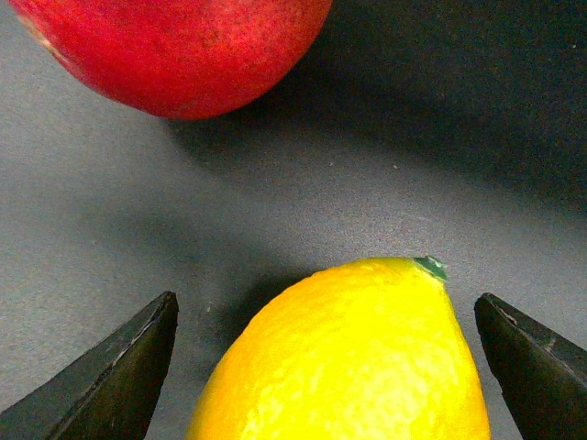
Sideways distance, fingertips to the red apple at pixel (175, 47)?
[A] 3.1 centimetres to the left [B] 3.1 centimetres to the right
[A]

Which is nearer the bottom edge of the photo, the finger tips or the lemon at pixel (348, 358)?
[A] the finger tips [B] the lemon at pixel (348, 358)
[B]

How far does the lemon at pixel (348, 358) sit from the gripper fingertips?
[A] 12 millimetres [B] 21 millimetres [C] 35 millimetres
[C]

